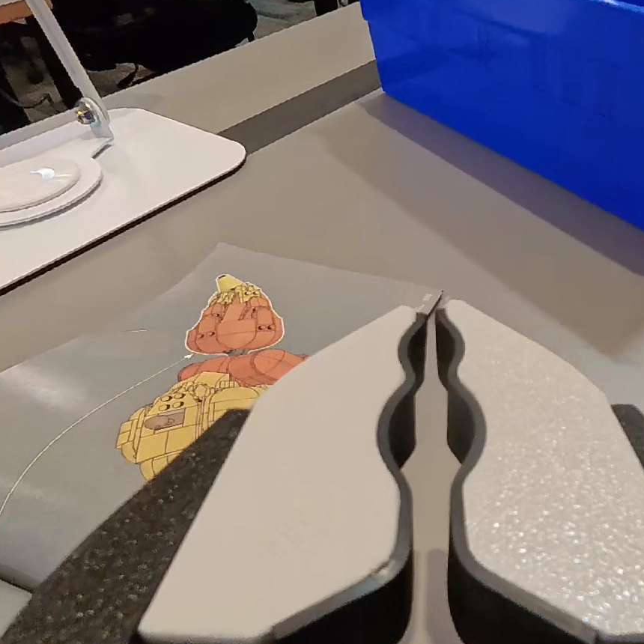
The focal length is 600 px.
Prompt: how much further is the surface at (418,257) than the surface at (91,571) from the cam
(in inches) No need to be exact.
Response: 9

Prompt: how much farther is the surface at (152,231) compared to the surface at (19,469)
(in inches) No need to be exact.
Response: 6

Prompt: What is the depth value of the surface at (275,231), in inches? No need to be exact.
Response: 14

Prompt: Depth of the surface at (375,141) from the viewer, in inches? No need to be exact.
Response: 16

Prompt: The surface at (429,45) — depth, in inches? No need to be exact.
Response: 15

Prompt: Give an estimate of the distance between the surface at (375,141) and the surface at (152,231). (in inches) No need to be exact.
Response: 6

